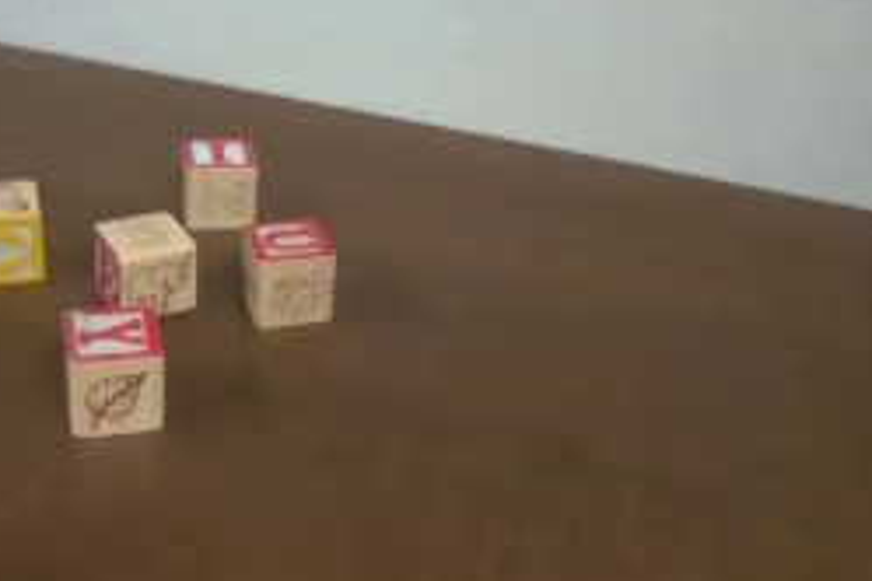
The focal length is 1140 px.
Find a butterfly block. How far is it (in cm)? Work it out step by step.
Location: (117, 351)
Edge pixels: (112, 314), (118, 433)
Apparent size = sqrt((118 - 112)^2 + (433 - 314)^2) = 119 px
Actual size ≈ 4.0 cm
Depth = focal length * actual size / apparent size = 1140 * 4.0 / 119 = 38.3 cm
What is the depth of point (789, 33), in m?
0.583
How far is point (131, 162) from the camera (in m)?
0.552
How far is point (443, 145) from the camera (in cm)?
62.1
